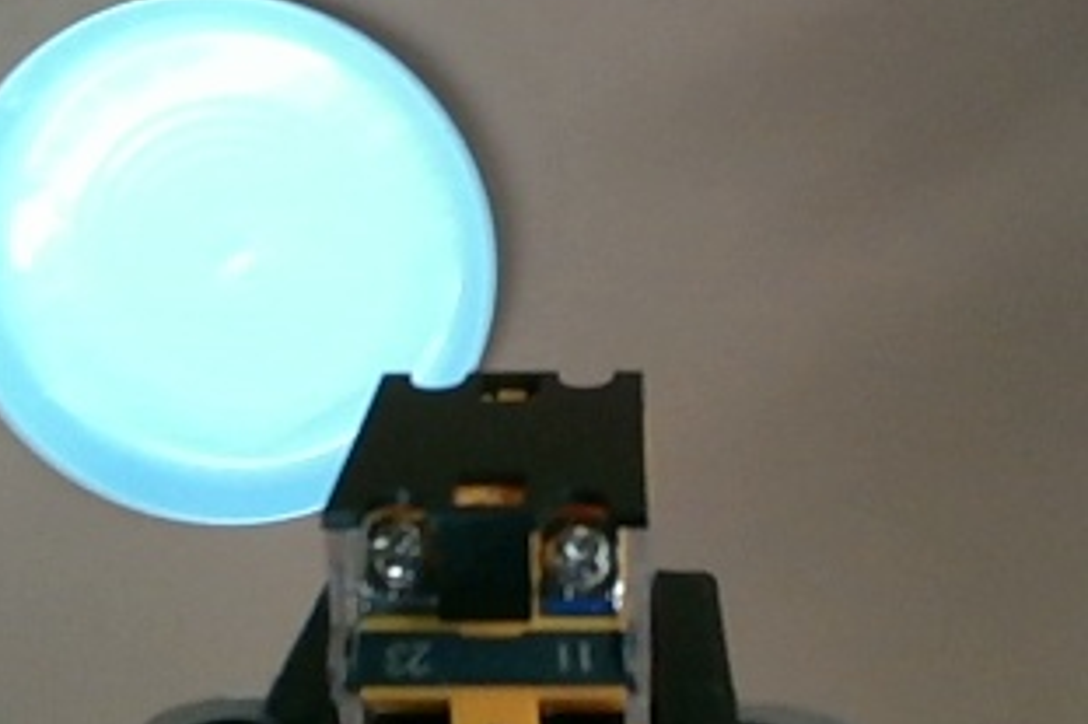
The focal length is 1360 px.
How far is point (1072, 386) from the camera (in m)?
0.485
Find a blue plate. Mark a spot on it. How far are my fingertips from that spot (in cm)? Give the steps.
Where the fingertips would meet: at (517, 695), depth ≈ 16.4 cm
Blue plate: at (215, 222), depth ≈ 46.3 cm
Ahead = object depth - fingertip depth = 46.3 - 16.4 = 29.9 cm
Right of the fingertips ≈ -12.2 cm
Down from the fingertips ≈ -4.9 cm
Distance = √(ahead² + right² + down²) = √(29.9² + (-12.2)² + (-4.9)²) = 32.7 cm
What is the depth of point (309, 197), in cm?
46.2
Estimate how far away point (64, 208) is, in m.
0.460
